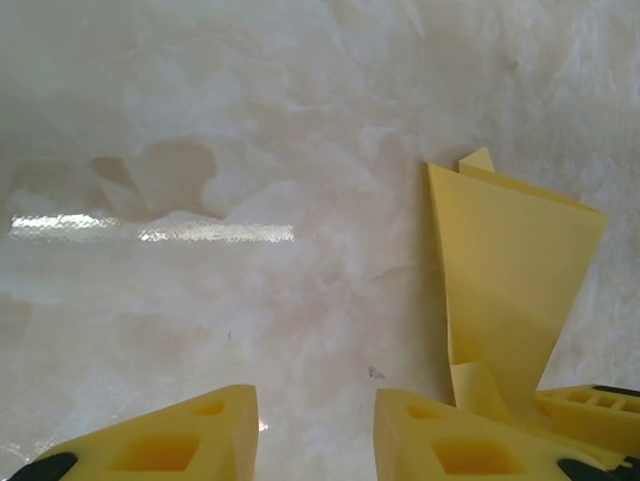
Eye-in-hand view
the camera and pixel (620, 364) less than 80 cm apart?
Yes.

How far away does pixel (330, 109) sit from the point where this was shot? A rough figure will do.
19 cm.

i need the depth for pixel (486, 463)
A rough figure will do.
7 cm.

Does pixel (277, 386) appear closer to the camera than pixel (485, 276) in this picture?
Yes.

Camera distance of pixel (298, 51)? A rough figure will do.
18 cm.

depth from camera for pixel (589, 397)
A rough figure will do.
21 cm.

